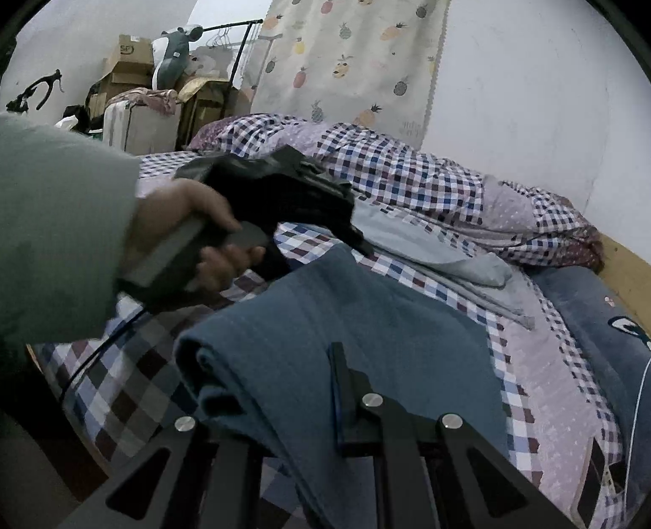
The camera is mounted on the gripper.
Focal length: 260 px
Between the spot at pixel column 328, row 120 and the spot at pixel column 125, row 112, the nearer to the camera turns out to be the spot at pixel column 125, row 112.
Between the spot at pixel column 508, row 169 and the spot at pixel column 420, row 332, the nearer to the camera turns out to be the spot at pixel column 420, row 332.
Between the spot at pixel column 425, row 301 and the spot at pixel column 414, row 126, the nearer to the camera turns out to be the spot at pixel column 425, row 301.
